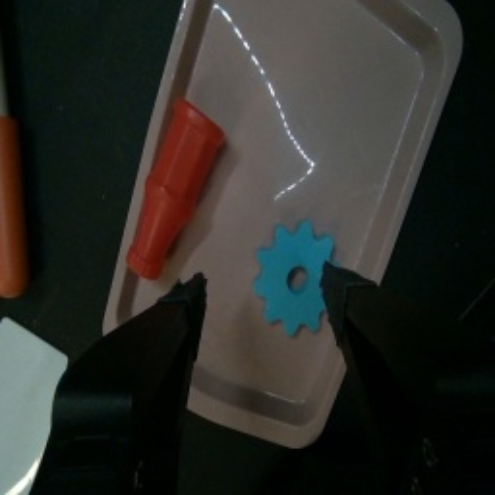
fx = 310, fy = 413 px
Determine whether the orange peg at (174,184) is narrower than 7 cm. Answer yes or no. yes
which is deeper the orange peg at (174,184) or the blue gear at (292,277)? the blue gear
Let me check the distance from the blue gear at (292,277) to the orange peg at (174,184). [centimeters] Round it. ~8 cm
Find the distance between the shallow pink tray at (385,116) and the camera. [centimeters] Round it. ~18 cm
